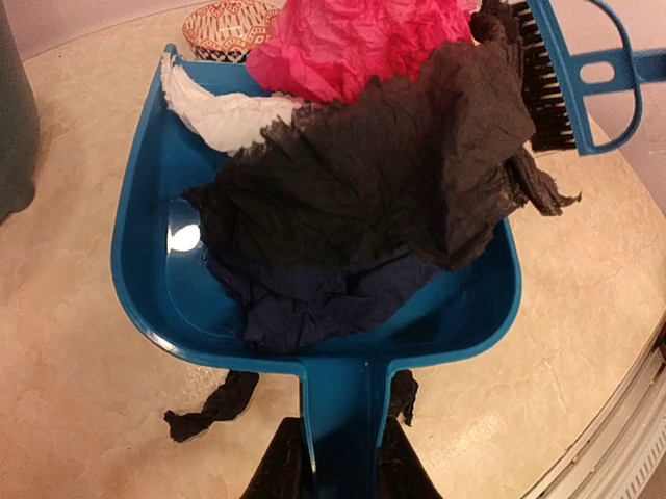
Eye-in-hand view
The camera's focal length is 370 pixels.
So how far away from us is the spot at (x=514, y=439) in this picture? Give it in cm. Leave out the unit.

25.4

camera-to-spot at (x=96, y=398) minus camera-to-spot at (x=325, y=150)? Give it in cm. Leave out the unit.

13.5

Need depth of the spot at (x=109, y=231) from the camera. Give it in cm. Leave out the unit.

26.8

Could you estimate how far the spot at (x=79, y=191) is from the camera? Give it in cm. Leave out the unit.

27.8

What is the depth value of the spot at (x=485, y=431)? Give it in cm. Leave out the unit.

25.4

What is the distance between the camera and the spot at (x=492, y=355)? Give it in cm. Leave out the unit.

28.5

